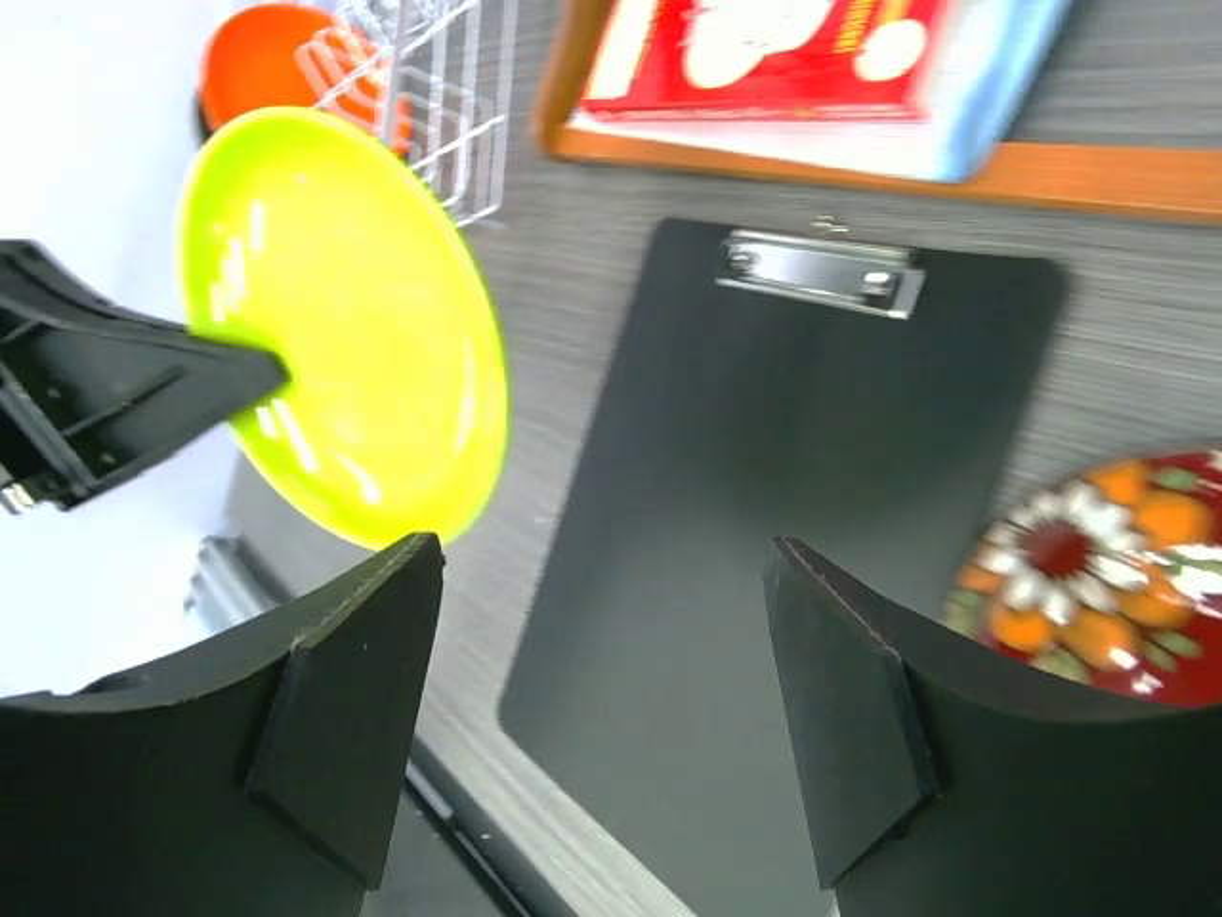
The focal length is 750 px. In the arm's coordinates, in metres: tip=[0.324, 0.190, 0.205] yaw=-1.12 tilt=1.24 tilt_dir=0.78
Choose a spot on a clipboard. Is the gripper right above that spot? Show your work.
Clipboard: pixel (821, 386)
Spot straight below the gripper: (937, 591)
Error right in the image ≈ -0.040 m
Error up in the image ≈ 0.088 m
Image right, in the arm's axes = (cos(yaw), sin(yaw)) = (cos(-1.12), sin(-1.12)) = (0.436, -0.900)
Image up, in the arm's axes = (-sin(yaw), cos(yaw)) = (0.900, 0.436)
Move = error right × image right + error up × image up = -0.040 × (0.436, -0.900) + 0.088 × (0.900, 0.436) = (0.062, 0.074) m
Goal = tip + move = (0.324, 0.190) + (0.062, 0.074) = (0.386, 0.264) m
Length of the move = √(0.062² + 0.074²) = 0.097 m
Lined up (within 0.02 m)? 0.097 ≥ 0.02, so no
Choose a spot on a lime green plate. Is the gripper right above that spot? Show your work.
Lime green plate: pixel (319, 256)
Spot straight below the gripper: (937, 591)
Error right in the image ≈ -0.130 m
Error up in the image ≈ 0.108 m
Image right, in the arm's axes = (cos(yaw), sin(yaw)) = (cos(-1.12), sin(-1.12)) = (0.436, -0.900)
Image up, in the arm's axes = (-sin(yaw), cos(yaw)) = (0.900, 0.436)
Move = error right × image right + error up × image up = -0.130 × (0.436, -0.900) + 0.108 × (0.900, 0.436) = (0.041, 0.164) m
Goal = tip + move = (0.324, 0.190) + (0.041, 0.164) = (0.365, 0.354) m
Length of the move = √(0.041² + 0.164²) = 0.169 m
Lined up (within 0.02 m)? 0.169 ≥ 0.02, so no
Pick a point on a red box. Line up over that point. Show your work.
Red box: pixel (676, 58)
Spot straight below the gripper: (937, 591)
Error right in the image ≈ -0.083 m
Error up in the image ≈ 0.253 m
Image right, in the arm's axes = (cos(yaw), sin(yaw)) = (cos(-1.12), sin(-1.12)) = (0.436, -0.900)
Image up, in the arm's axes = (-sin(yaw), cos(yaw)) = (0.900, 0.436)
Move = error right × image right + error up × image up = -0.083 × (0.436, -0.900) + 0.253 × (0.900, 0.436) = (0.192, 0.185) m
Goal = tip + move = (0.324, 0.190) + (0.192, 0.185) = (0.516, 0.375) m
Length of the move = √(0.192² + 0.185²) = 0.267 m
Lined up before moving (within 0.02 m)? 0.267 ≥ 0.02, so no
